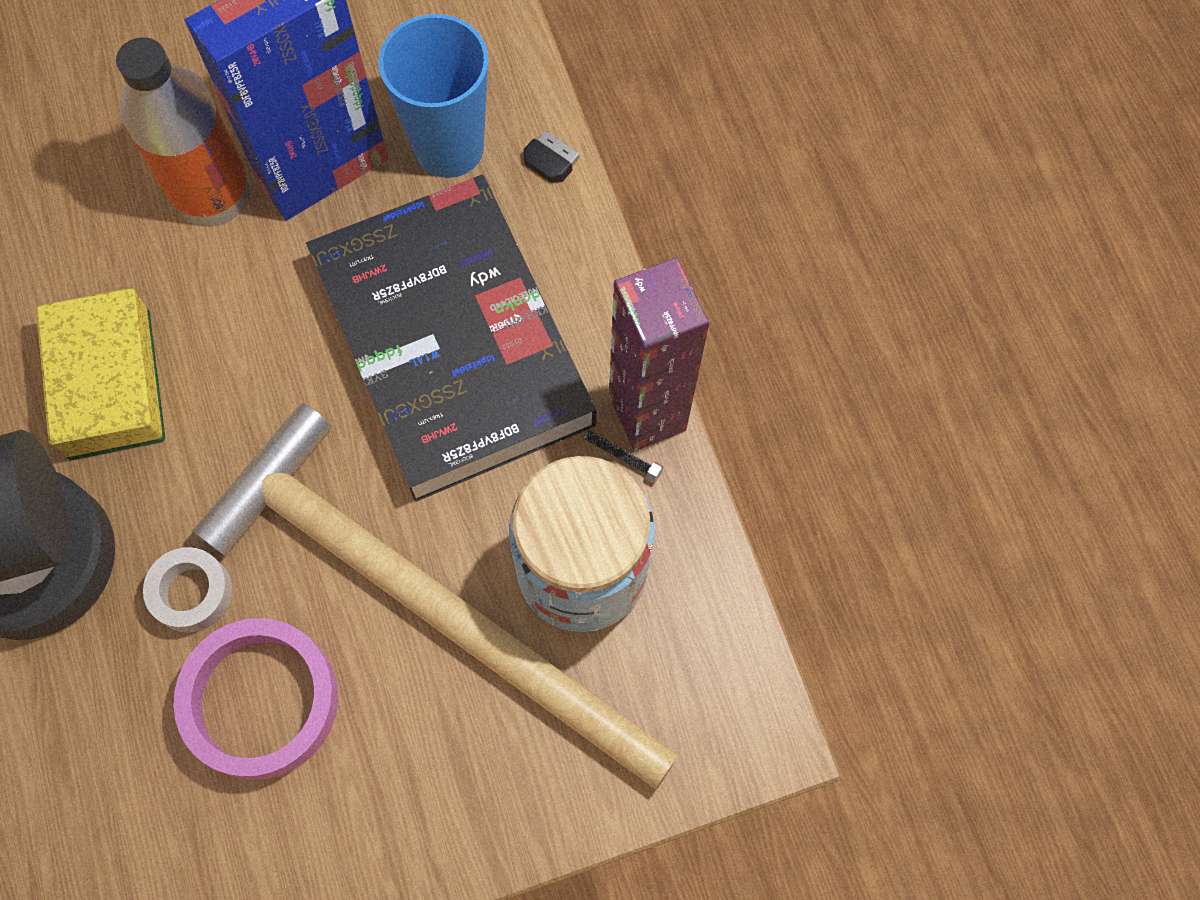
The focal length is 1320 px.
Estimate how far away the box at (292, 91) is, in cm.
84.3
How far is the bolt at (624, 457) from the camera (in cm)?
89.6
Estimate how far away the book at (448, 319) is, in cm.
93.5
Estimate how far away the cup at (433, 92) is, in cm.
94.9
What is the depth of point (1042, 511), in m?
1.81
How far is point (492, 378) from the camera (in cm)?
88.2
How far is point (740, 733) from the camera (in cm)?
84.0
